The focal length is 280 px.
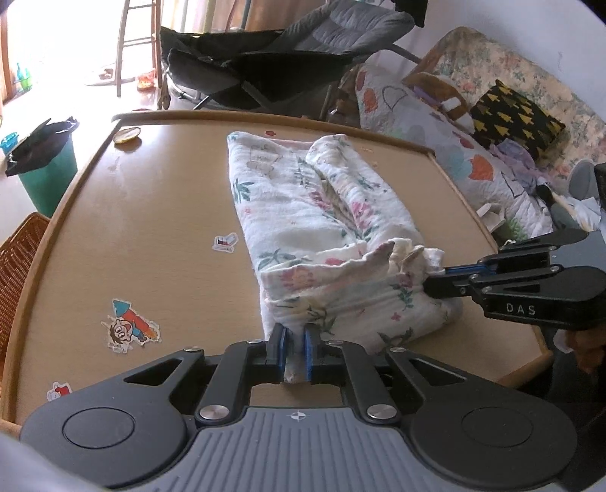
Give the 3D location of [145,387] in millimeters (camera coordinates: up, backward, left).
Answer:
(-33, -63, 42)

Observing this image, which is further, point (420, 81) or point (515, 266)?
point (420, 81)

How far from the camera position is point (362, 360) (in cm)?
9.0

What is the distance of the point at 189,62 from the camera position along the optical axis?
0.503 meters

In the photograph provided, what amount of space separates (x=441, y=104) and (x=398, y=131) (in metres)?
0.279

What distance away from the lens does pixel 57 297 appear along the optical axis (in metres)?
0.143

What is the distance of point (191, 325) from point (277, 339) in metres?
0.071

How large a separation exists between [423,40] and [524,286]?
2.044 meters

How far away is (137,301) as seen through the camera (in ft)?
0.532

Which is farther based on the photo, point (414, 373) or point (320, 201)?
point (320, 201)

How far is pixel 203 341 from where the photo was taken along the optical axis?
0.522 feet

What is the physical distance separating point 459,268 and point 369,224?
0.269 feet

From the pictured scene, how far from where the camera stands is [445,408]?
0.187 feet

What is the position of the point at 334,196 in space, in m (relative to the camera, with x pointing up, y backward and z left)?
(0.056, -0.234, -0.029)

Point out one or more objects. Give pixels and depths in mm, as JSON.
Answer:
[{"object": "smaller sticker", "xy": [224, 242], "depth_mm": 208}, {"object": "rocket cartoon sticker", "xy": [131, 331], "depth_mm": 149}, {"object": "floral garment", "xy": [322, 227], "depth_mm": 196}]

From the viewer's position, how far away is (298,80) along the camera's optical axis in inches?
27.53

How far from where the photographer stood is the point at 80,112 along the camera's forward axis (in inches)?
43.29

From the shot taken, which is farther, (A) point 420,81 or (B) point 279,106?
(A) point 420,81
